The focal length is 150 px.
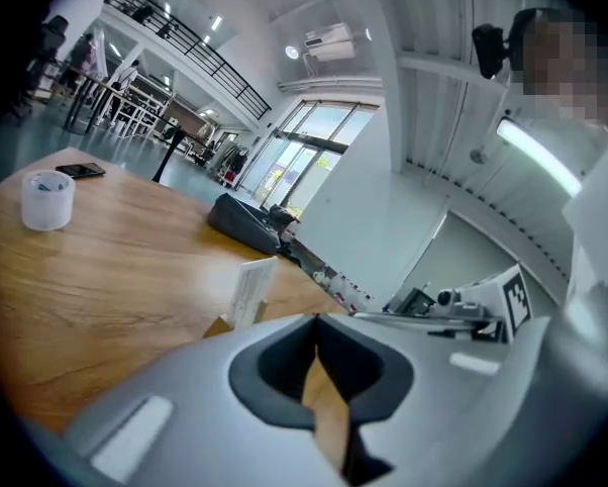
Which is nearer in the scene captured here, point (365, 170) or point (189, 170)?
point (365, 170)

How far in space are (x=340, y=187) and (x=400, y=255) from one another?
1762 mm

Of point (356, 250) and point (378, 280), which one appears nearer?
point (378, 280)

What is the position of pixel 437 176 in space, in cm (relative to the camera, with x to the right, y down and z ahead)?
(241.2, -120.9, 204.6)

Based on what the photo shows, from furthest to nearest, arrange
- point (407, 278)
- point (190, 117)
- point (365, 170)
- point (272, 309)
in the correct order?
point (190, 117) → point (365, 170) → point (407, 278) → point (272, 309)

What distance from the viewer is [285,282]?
515 mm

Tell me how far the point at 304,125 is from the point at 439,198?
4.35 m

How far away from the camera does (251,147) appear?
4745 millimetres

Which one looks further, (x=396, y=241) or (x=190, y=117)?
(x=190, y=117)

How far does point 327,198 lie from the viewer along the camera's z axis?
3093 mm

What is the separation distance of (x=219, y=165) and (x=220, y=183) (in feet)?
2.32

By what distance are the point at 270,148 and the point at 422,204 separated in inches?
185.80

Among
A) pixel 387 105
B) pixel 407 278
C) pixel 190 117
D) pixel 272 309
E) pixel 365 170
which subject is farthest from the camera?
pixel 190 117

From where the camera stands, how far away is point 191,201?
1.915 feet

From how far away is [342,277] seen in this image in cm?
254.5

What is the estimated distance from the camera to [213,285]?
297 millimetres

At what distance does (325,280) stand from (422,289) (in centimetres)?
147.7

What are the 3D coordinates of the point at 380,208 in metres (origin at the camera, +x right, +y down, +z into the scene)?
(1.377, -0.629, 2.527)

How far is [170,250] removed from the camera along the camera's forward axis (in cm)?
28.8

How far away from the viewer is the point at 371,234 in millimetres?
2535

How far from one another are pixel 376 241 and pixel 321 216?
1201mm

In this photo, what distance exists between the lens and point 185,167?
11.747ft

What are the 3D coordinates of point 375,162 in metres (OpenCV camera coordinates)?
(1.439, -1.657, 2.681)
